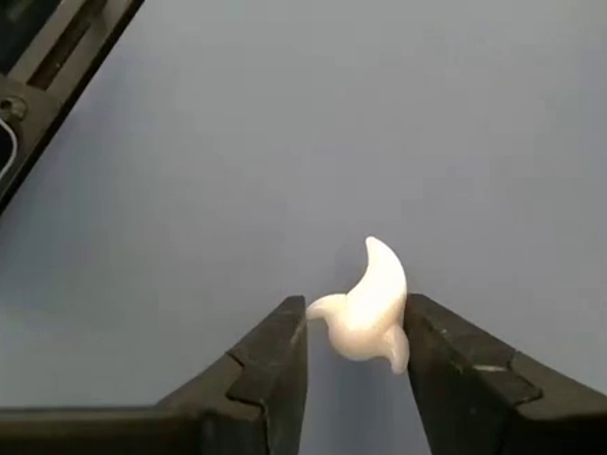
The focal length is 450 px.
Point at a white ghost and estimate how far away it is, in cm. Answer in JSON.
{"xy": [362, 313], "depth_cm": 10.5}
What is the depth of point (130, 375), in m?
0.12
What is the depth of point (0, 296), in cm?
11.7
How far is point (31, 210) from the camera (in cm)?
12.5
